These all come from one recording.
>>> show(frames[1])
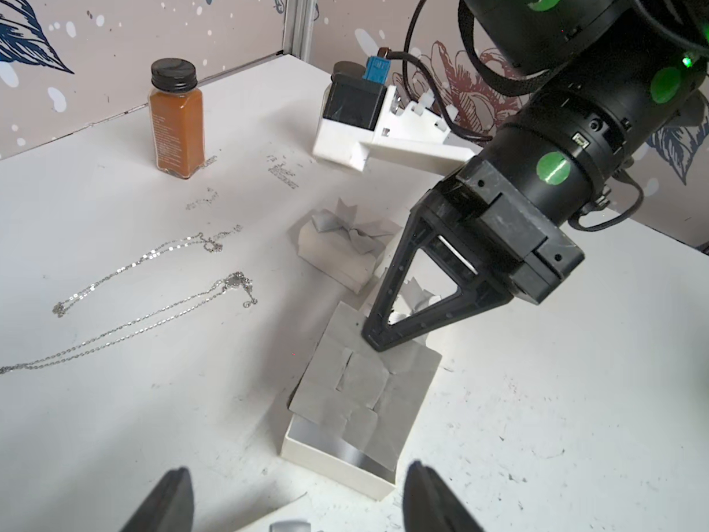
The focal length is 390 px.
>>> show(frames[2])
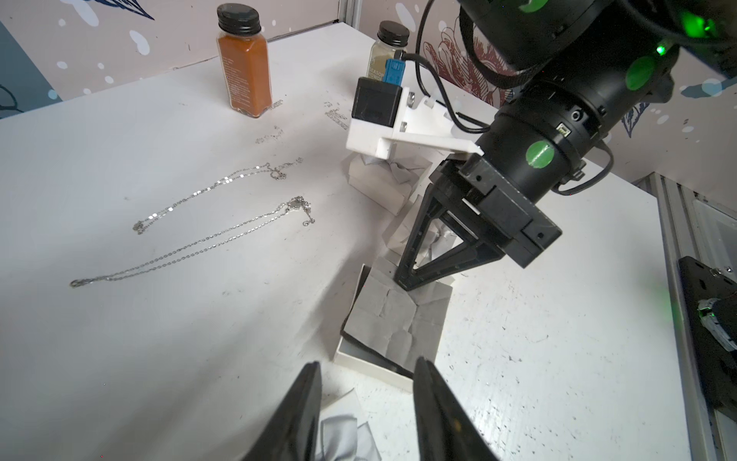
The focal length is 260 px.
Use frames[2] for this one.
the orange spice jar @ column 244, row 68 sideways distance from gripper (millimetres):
left: 141
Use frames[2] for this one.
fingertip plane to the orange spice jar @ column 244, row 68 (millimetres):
282
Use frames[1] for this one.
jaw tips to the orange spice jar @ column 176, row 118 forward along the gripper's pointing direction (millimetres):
343
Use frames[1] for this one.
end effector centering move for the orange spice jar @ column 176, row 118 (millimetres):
left: 119, then up: 33
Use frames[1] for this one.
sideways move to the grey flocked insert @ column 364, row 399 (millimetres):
right: 39
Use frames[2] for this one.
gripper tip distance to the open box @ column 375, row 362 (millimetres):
106
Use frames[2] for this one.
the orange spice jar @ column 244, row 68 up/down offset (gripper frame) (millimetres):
up: 105
